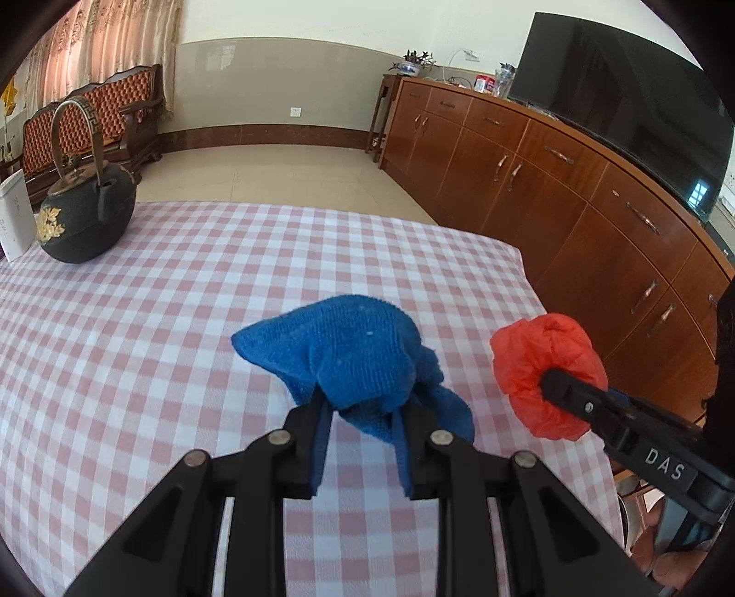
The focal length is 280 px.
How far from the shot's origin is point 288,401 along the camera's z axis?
16.7cm

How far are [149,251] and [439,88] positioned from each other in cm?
163.2

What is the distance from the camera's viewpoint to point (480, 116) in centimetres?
96.2

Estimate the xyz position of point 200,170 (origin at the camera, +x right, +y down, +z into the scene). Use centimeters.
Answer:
(-105.6, -94.4, 147.1)

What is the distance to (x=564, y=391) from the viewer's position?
115mm

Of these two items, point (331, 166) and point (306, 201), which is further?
point (331, 166)

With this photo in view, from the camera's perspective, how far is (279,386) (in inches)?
6.81

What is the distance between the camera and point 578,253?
0.70 m

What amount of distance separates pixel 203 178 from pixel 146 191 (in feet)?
1.25

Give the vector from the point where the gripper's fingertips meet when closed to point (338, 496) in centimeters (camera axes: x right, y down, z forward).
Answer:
(-1.1, 6.8, 0.2)

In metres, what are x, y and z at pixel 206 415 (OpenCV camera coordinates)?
(-0.095, 0.064, 0.148)

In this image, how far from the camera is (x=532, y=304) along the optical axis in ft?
0.97

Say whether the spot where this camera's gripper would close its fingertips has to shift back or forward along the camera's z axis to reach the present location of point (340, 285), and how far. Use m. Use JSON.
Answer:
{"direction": "forward", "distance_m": 0.119}

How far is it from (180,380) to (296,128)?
2428mm

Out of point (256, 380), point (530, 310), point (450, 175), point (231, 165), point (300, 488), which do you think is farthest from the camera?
point (231, 165)

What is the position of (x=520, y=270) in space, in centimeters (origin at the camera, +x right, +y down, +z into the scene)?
(22.9, -6.0, 34.8)

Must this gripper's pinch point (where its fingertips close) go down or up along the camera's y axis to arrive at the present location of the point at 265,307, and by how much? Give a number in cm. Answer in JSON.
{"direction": "up", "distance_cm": 3.9}

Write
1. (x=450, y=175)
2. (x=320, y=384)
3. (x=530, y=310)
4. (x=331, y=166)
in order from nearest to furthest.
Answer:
1. (x=320, y=384)
2. (x=530, y=310)
3. (x=450, y=175)
4. (x=331, y=166)

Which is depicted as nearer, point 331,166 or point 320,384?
point 320,384

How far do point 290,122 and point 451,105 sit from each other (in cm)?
141.2

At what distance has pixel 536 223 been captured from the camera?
844 mm

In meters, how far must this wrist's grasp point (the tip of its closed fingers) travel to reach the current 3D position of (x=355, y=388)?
0.04

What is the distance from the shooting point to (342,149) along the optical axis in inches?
84.71

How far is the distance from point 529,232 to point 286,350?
107.2cm

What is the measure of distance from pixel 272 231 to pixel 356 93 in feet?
7.62

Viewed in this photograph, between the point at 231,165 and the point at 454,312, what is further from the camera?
the point at 231,165

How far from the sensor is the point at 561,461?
160 millimetres
